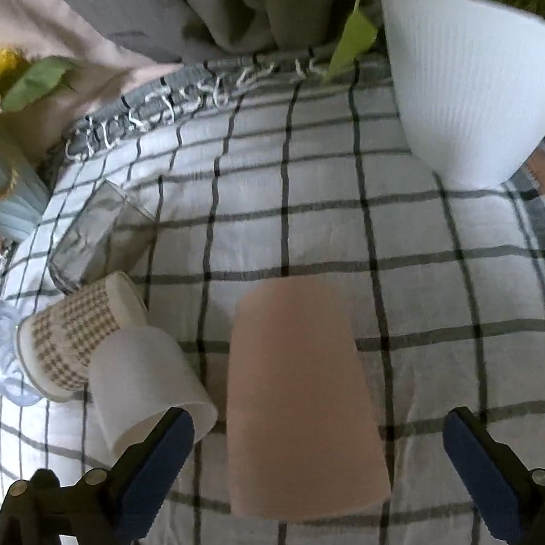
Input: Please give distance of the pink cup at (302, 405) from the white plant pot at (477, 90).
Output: I get 19.0 centimeters.
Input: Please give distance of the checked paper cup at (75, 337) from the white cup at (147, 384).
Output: I get 7.9 centimeters.
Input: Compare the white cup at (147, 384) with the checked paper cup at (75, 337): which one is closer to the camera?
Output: The white cup, I think.
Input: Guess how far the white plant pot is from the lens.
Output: Around 12.7 centimeters.
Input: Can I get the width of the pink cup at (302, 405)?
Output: I'd estimate 6.4 centimeters.
